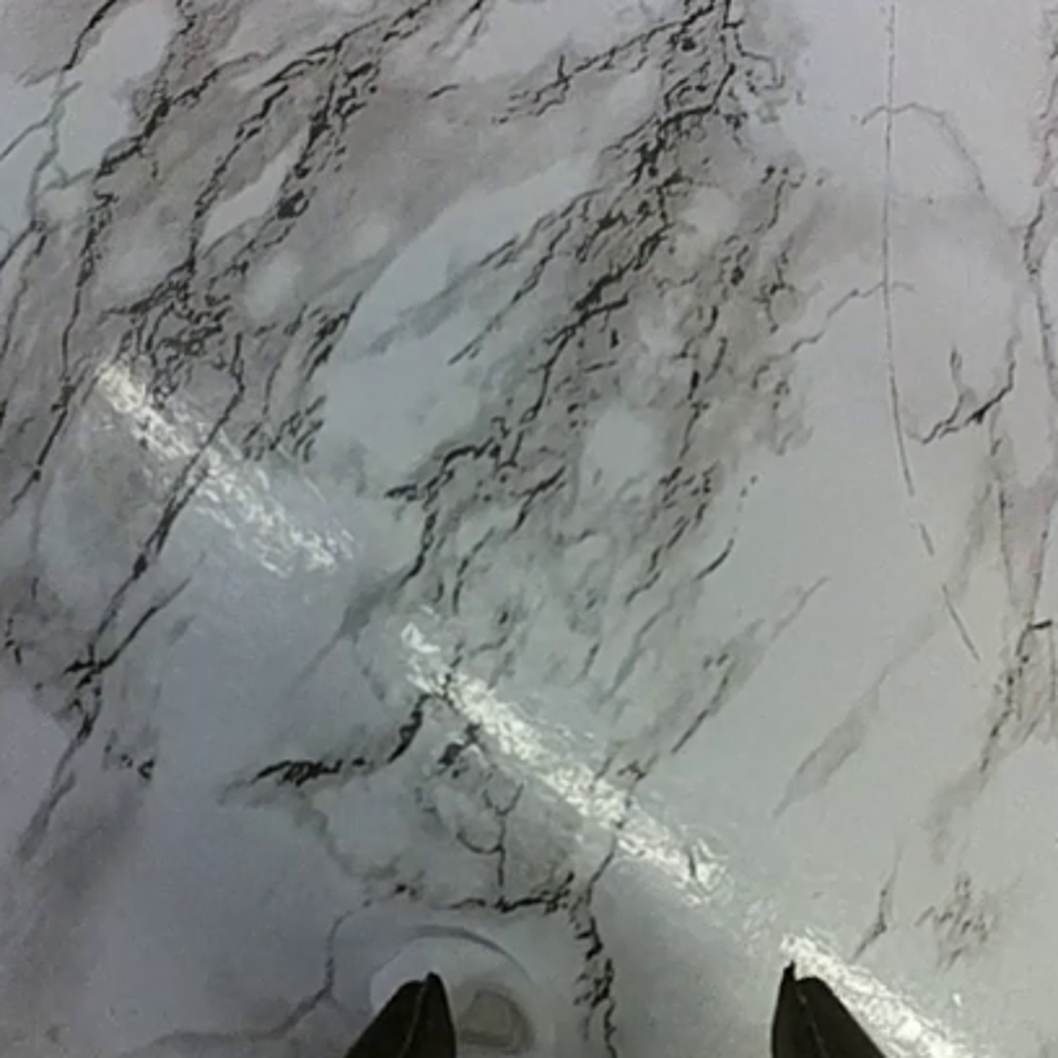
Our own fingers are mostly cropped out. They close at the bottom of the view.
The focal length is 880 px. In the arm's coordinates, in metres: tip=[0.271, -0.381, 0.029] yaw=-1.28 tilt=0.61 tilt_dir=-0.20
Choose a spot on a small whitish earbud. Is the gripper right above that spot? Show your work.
Small whitish earbud: pixel (481, 1017)
Where the gripper would land: (567, 969)
Error right in the image ≈ -0.012 m
Error up in the image ≈ -0.006 m
Image right, in the arm's axes = (cos(yaw), sin(yaw)) = (cos(-1.28), sin(-1.28)) = (0.287, -0.958)
Image up, in the arm's axes = (-sin(yaw), cos(yaw)) = (0.958, 0.287)
Move = error right × image right + error up × image up = -0.012 × (0.287, -0.958) + (-0.006) × (0.958, 0.287) = (-0.009, 0.010) m
Target = tip + move = (0.271, -0.381) + (-0.009, 0.010) = (0.262, -0.371) m
Length of the move = √((-0.009)² + 0.010²) = 0.013 m
Lined up (within 0.02 m)? 0.013 < 0.02, so yes
